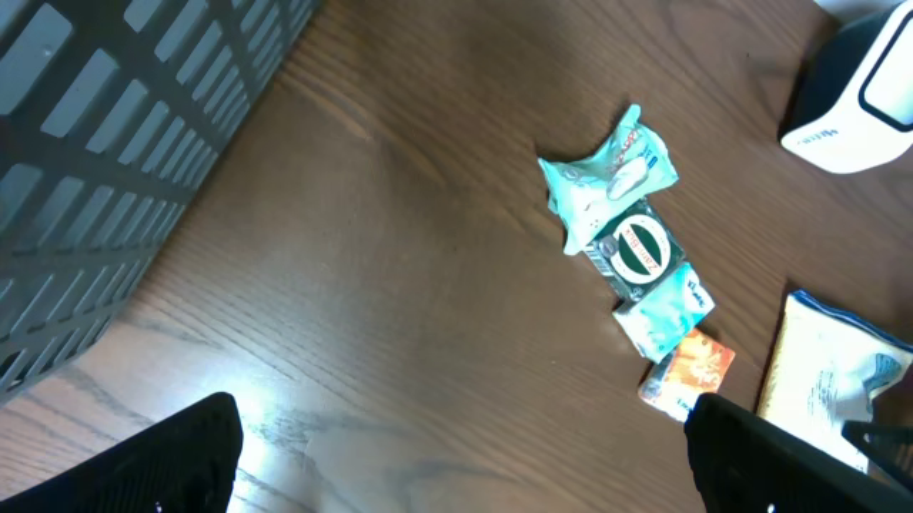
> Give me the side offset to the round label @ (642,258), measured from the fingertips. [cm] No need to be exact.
15 cm right.
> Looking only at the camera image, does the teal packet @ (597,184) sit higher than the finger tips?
Yes.
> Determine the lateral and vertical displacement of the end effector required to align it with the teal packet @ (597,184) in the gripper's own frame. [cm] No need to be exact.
10 cm right, 3 cm down.
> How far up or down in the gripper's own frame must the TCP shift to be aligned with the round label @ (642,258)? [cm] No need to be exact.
9 cm down.
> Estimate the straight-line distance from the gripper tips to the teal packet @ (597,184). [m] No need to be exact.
0.29 m.
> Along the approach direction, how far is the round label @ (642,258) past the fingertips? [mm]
267 mm.
